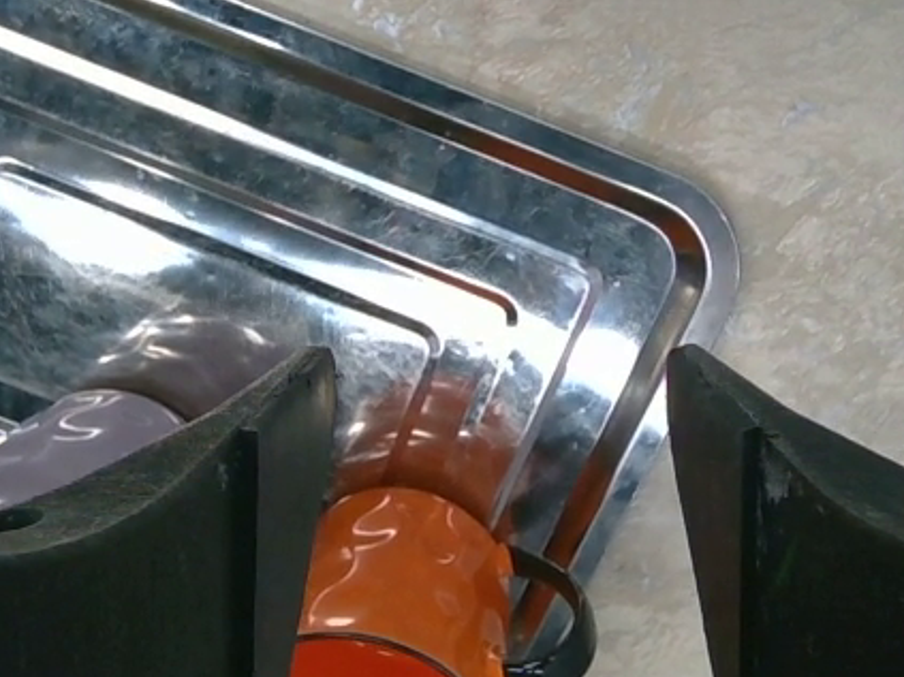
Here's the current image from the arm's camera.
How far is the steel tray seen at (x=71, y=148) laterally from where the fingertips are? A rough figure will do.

Left: 15 cm.

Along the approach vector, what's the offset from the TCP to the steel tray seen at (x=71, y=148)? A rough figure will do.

14 cm.

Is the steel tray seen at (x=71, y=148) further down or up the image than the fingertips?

Up.

